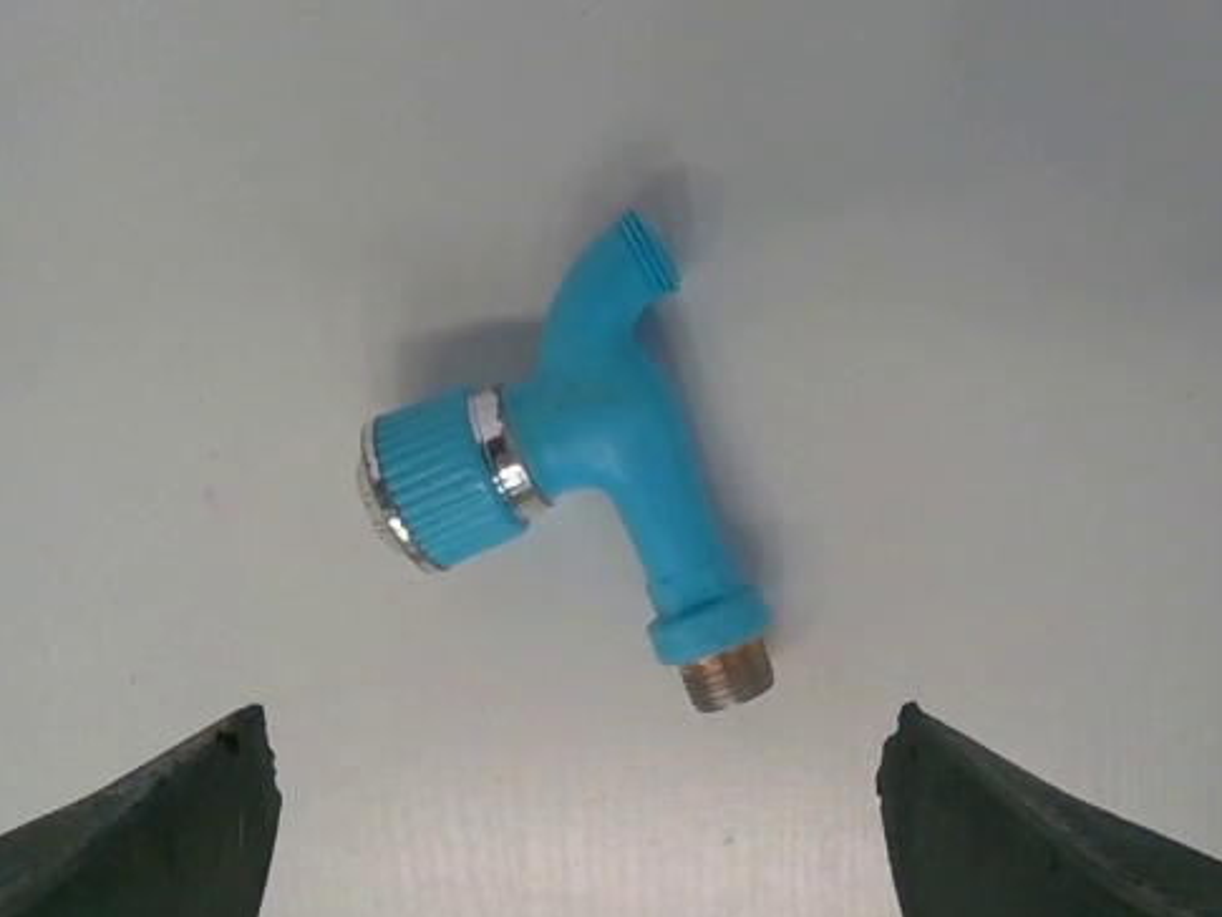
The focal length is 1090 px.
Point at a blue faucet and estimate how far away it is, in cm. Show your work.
Position in the image: (482, 452)
Endpoints: (386, 538), (693, 456)
Size in the image = √((693 − 386)² + (538 − 456)²) = 318 px
Real size ≈ 7.0 cm
Distance = focal length × real size ÷ size in the image = 1090 × 7.0 ÷ 318 = 24.0 cm
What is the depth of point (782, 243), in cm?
24.1
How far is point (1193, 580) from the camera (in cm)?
23.5
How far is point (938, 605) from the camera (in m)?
0.250
